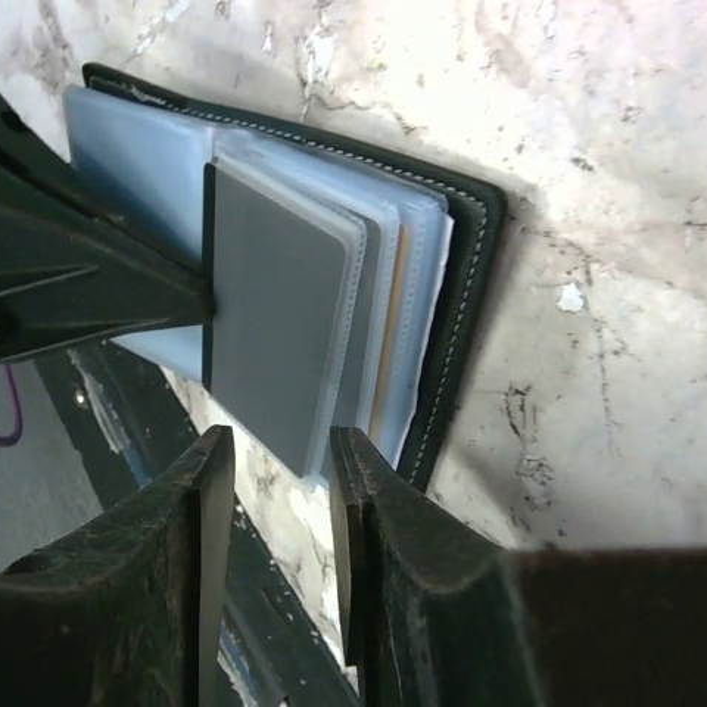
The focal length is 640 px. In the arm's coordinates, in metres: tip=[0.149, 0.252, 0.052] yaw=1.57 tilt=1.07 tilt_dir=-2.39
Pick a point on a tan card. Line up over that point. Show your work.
Tan card: pixel (389, 327)
Where the gripper would land: (369, 415)
Error right in the picture ≈ 0.008 m
Error up in the picture ≈ 0.024 m
Picture right, in the arm's axes = (cos(yaw), sin(yaw)) = (cos(1.57), sin(1.57)) = (0.001, 1.000)
Picture up, in the arm's axes = (-sin(yaw), cos(yaw)) = (-1.000, 0.001)
Move = error right × picture right + error up × picture up = 0.008 × (0.001, 1.000) + 0.024 × (-1.000, 0.001) = (-0.024, 0.008) m
Target = tip + move = (0.149, 0.252) + (-0.024, 0.008) = (0.125, 0.260) m
Length of the move = √((-0.024)² + 0.008²) = 0.025 m
Lined up before moving (within 0.02 m)? 0.025 ≥ 0.02, so no
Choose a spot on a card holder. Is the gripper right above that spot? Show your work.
Card holder: pixel (476, 280)
Where the gripper would land: (369, 415)
Error right in the picture ≈ 0.026 m
Error up in the picture ≈ 0.036 m
Picture right, in the arm's axes = (cos(yaw), sin(yaw)) = (cos(1.57), sin(1.57)) = (0.001, 1.000)
Picture up, in the arm's axes = (-sin(yaw), cos(yaw)) = (-1.000, 0.001)
Move = error right × picture right + error up × picture up = 0.026 × (0.001, 1.000) + 0.036 × (-1.000, 0.001) = (-0.036, 0.026) m
Target = tip + move = (0.149, 0.252) + (-0.036, 0.026) = (0.113, 0.278) m
Length of the move = √((-0.036)² + 0.026²) = 0.044 m
Lined up (within 0.02 m)? 0.044 ≥ 0.02, so no
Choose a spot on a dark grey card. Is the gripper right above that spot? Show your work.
Dark grey card: pixel (282, 330)
Where the gripper would land: (369, 415)
Error right in the picture ≈ -0.028 m
Error up in the picture ≈ 0.020 m
Picture right, in the arm's axes = (cos(yaw), sin(yaw)) = (cos(1.57), sin(1.57)) = (0.001, 1.000)
Picture up, in the arm's axes = (-sin(yaw), cos(yaw)) = (-1.000, 0.001)
Move = error right × picture right + error up × picture up = -0.028 × (0.001, 1.000) + 0.020 × (-1.000, 0.001) = (-0.020, -0.028) m
Target = tip + move = (0.149, 0.252) + (-0.020, -0.028) = (0.129, 0.224) m
Length of the move = √((-0.020)² + (-0.028)²) = 0.034 m
Lined up (within 0.02 m)? 0.034 ≥ 0.02, so no
